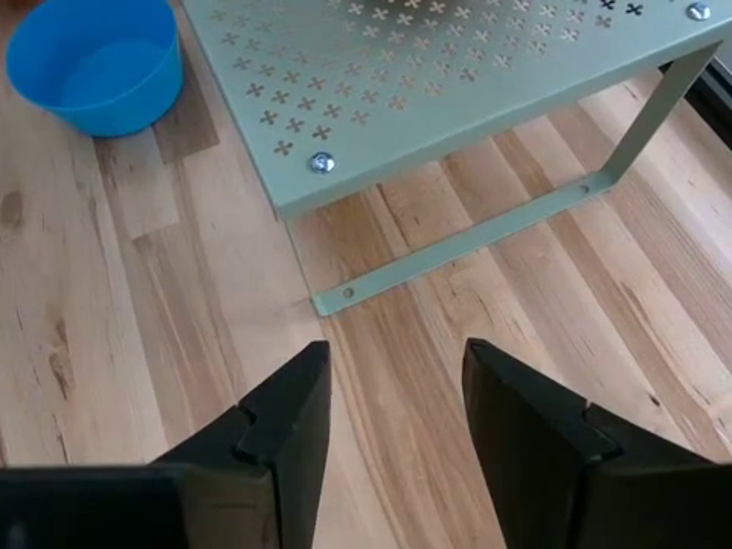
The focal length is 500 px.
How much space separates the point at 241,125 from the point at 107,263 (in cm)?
18.6

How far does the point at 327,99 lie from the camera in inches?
7.78

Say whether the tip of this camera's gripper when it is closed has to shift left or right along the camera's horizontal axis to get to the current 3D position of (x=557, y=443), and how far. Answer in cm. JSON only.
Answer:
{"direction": "right", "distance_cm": 1.7}

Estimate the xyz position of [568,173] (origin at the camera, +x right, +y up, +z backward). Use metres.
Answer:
(0.137, 0.069, -0.341)

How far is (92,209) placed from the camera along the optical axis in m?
0.341

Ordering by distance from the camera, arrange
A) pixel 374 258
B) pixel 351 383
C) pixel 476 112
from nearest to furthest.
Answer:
pixel 476 112 → pixel 351 383 → pixel 374 258

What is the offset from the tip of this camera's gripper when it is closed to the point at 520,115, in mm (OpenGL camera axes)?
(52, 81, -87)

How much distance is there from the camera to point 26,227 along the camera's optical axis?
33.7cm

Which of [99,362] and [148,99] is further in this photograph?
[148,99]

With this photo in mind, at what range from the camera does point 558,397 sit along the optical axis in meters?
0.077

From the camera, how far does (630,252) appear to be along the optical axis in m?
0.316

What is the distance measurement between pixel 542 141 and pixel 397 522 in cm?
26.4

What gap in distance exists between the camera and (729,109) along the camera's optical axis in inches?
13.25

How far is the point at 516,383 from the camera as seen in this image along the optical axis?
0.082 metres

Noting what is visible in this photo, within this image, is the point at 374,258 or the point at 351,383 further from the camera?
the point at 374,258

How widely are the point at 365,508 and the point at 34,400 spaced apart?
20.6 cm

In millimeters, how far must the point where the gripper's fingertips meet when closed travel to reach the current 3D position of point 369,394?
185

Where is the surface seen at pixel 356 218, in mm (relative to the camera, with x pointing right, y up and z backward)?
(-7, 37, -332)

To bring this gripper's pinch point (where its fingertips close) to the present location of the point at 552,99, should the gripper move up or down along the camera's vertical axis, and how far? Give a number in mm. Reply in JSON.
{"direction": "up", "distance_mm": 88}

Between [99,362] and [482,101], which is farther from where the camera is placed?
[99,362]

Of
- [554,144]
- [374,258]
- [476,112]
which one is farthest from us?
[554,144]

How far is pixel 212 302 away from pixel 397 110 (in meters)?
0.180

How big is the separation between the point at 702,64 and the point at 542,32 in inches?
3.46

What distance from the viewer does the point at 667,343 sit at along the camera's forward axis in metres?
0.293

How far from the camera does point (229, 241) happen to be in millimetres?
328

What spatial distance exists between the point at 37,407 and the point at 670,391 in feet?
1.204

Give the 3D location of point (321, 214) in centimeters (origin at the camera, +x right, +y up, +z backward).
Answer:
(-3.0, 4.0, -33.4)
